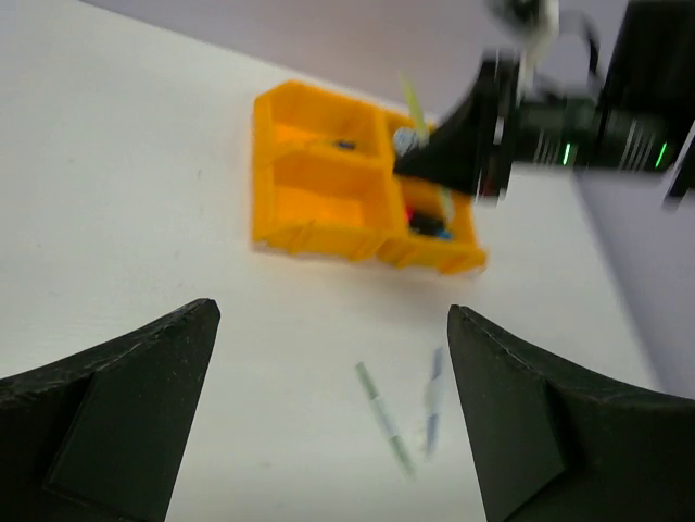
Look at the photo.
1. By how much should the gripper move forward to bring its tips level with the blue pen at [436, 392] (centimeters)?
approximately 14.2 centimeters
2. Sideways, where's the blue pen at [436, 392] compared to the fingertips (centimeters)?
right by 11.9 centimeters
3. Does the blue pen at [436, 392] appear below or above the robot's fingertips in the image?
below
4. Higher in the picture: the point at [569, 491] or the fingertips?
the fingertips
